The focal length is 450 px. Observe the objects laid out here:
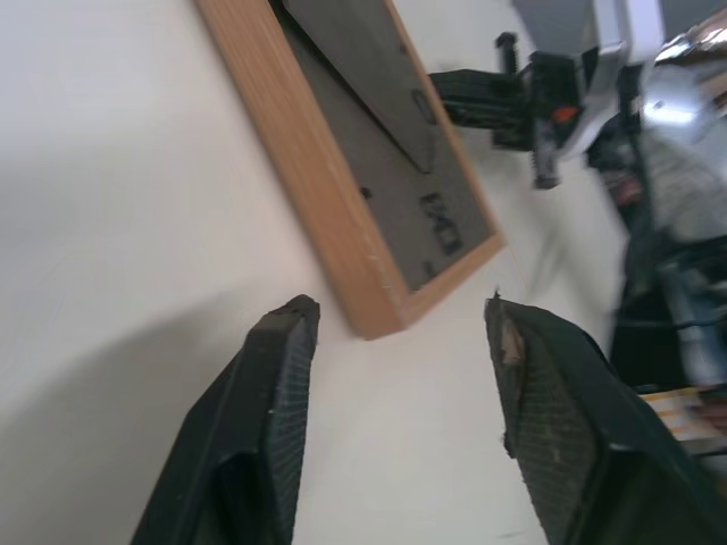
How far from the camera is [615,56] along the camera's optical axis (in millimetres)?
217

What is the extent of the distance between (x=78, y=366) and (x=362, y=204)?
0.321 ft

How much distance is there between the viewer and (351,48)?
190 millimetres

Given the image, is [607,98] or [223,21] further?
[607,98]

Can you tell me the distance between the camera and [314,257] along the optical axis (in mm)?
175

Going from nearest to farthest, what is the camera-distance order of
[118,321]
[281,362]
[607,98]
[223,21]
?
[281,362] < [118,321] < [223,21] < [607,98]

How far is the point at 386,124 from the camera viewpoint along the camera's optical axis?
192 mm

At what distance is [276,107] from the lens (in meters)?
0.156

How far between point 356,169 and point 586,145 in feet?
0.628

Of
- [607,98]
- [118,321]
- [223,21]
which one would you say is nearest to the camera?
[118,321]

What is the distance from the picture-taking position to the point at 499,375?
0.093 m

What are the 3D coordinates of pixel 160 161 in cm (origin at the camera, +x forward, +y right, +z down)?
(13.9, -6.3, -3.5)

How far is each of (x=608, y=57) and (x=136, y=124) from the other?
0.216 metres

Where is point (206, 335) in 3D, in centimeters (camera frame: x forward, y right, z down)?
(12.8, -4.5, 1.8)

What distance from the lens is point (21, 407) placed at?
3.66 inches

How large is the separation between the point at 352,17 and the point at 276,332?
0.179 meters

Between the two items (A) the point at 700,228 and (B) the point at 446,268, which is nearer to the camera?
(B) the point at 446,268

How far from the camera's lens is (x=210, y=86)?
166mm

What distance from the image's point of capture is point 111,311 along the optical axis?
0.113 m

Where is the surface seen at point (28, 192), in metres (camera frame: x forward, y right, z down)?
(0.108, -0.082, -0.020)

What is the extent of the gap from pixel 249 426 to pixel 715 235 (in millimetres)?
357

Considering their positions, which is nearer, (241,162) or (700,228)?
(241,162)

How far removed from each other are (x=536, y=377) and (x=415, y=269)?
98mm
